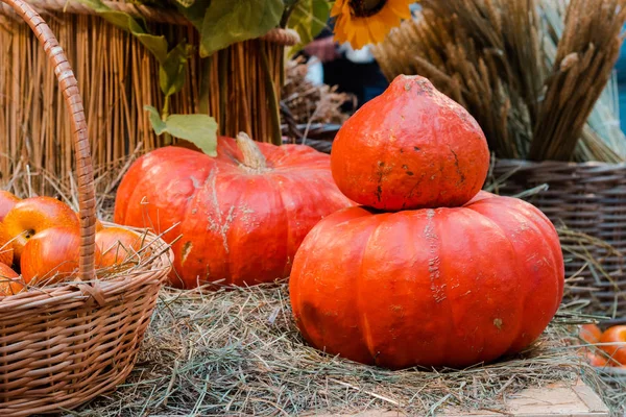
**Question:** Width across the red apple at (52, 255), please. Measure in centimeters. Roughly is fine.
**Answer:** 7

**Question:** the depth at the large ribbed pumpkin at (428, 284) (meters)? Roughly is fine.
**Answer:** 1.24

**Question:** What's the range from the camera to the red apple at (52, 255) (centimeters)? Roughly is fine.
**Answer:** 119

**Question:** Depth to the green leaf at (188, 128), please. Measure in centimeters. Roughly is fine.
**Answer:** 163

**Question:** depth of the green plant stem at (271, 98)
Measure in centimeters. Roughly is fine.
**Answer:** 183

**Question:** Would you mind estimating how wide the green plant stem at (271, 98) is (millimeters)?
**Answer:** 15

